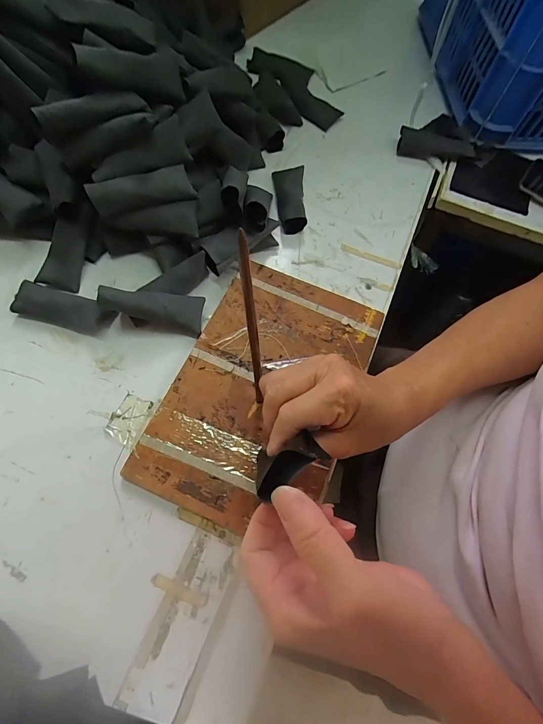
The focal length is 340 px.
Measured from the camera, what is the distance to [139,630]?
0.28 meters

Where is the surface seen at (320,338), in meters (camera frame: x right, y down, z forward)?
(0.054, -0.026, 0.377)

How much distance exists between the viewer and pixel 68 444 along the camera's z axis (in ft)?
1.10

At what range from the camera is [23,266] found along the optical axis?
0.41m

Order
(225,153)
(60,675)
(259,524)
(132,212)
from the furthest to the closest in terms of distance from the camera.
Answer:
(225,153)
(132,212)
(60,675)
(259,524)

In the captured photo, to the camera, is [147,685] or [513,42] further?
[513,42]

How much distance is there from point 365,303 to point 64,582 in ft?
1.32

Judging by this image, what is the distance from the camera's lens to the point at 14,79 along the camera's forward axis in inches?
13.92

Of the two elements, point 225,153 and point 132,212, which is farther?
point 225,153

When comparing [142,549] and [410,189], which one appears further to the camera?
[410,189]

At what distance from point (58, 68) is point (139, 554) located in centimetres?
52.2

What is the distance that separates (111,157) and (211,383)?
9.96 inches

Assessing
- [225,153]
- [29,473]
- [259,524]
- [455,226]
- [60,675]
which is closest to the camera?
[259,524]

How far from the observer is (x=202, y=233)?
0.40 m

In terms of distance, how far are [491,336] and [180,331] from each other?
0.30 meters

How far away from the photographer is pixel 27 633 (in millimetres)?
275

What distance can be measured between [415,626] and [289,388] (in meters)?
0.13

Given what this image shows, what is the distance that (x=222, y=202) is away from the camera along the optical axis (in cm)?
37.7

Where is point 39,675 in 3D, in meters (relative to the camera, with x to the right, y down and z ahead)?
(-0.180, 0.243, 0.265)

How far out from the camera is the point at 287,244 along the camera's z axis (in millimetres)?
442

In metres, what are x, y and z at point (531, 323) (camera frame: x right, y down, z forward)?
(0.211, -0.031, 0.278)

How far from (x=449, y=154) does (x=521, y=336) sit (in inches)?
13.79

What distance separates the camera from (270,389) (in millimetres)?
225
